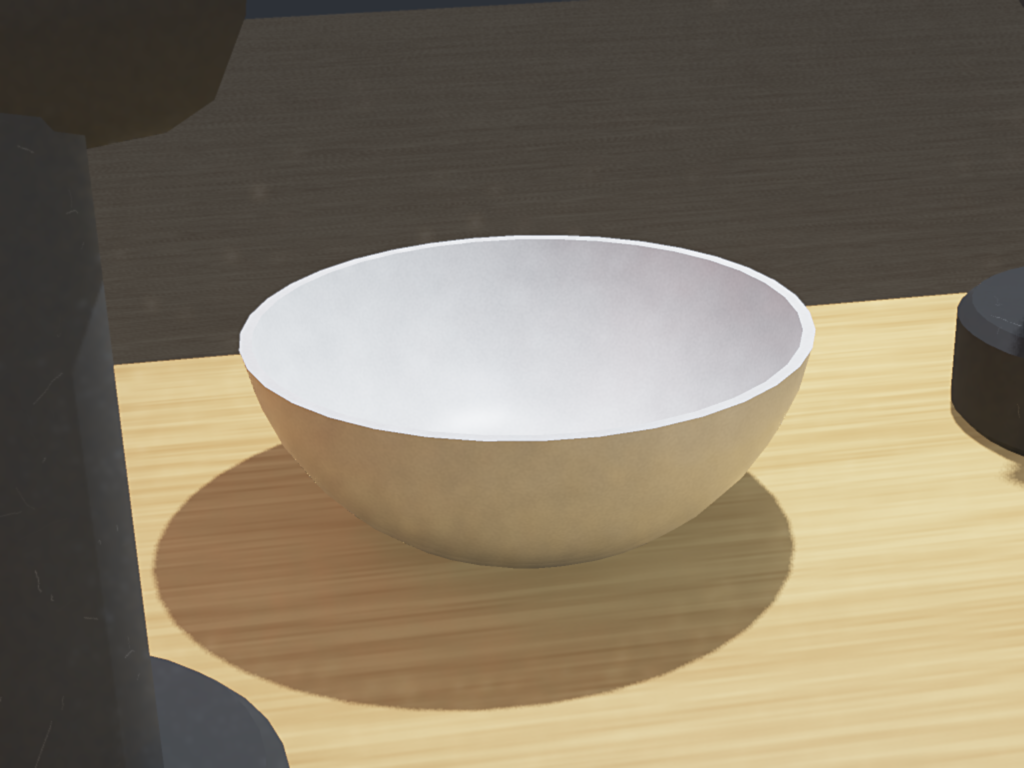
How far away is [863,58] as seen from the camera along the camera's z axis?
384.3 centimetres

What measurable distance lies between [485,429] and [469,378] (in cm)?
1.7

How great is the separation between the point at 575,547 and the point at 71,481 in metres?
0.171

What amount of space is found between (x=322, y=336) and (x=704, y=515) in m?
0.117

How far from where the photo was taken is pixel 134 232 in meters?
2.741

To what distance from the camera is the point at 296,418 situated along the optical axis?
39.1 cm

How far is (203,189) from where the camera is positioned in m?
2.968

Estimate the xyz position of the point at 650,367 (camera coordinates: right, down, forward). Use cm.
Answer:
(4.0, -0.5, 48.6)

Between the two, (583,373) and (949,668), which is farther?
(583,373)

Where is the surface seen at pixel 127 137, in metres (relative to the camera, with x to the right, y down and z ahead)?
(-0.058, -0.038, 0.255)

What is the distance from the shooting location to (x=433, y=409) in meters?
0.486

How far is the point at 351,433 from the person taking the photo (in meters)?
0.379

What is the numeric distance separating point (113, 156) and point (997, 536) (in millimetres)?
2938

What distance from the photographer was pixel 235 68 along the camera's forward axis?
12.834 feet

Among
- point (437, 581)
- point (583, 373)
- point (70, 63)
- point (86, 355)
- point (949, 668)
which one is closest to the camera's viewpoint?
point (70, 63)

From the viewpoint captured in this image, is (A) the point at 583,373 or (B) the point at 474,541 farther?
(A) the point at 583,373

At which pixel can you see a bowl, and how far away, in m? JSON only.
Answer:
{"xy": [528, 374], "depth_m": 0.496}

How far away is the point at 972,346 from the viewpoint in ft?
1.582
